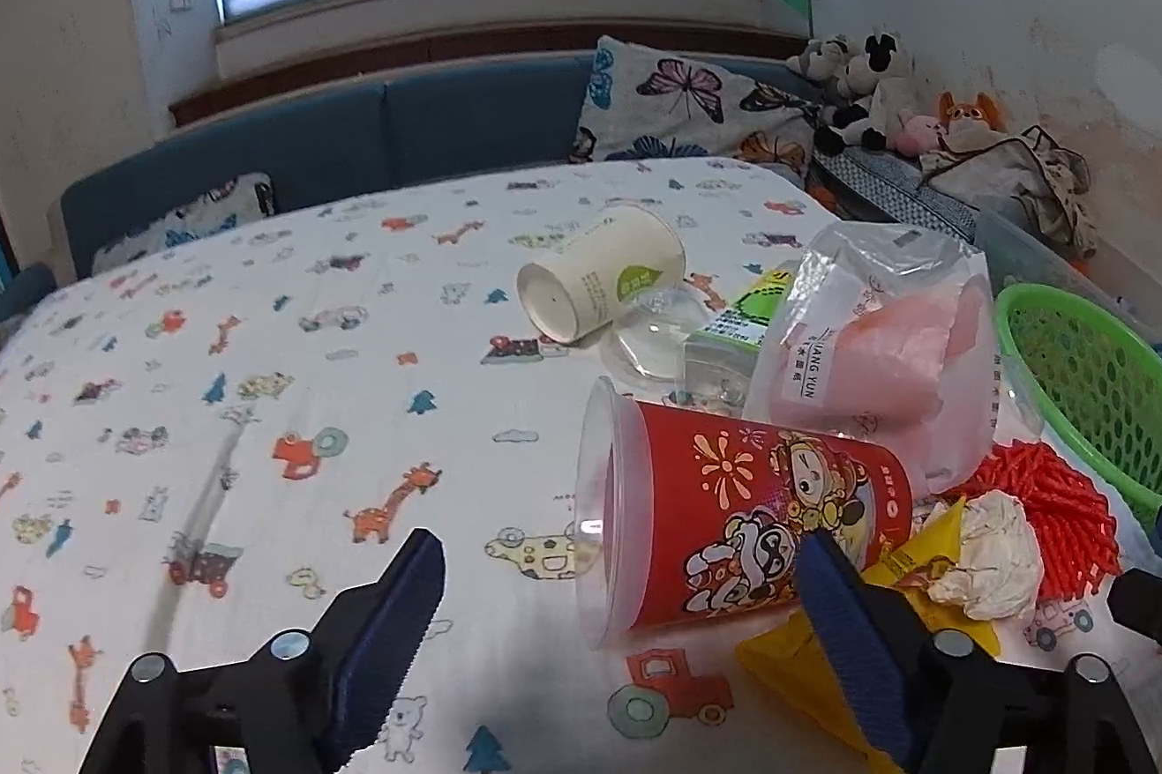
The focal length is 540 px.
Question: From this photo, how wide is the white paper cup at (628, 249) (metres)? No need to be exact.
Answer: Around 0.05 m

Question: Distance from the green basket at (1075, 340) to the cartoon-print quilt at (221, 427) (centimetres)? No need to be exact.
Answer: Around 72 cm

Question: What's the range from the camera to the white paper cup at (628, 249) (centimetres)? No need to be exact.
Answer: Around 31 cm

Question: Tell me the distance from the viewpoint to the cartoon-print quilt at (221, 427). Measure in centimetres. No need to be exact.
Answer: Around 26 cm

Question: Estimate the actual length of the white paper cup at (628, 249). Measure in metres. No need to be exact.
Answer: Around 0.10 m

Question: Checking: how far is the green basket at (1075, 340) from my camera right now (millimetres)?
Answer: Around 404 mm

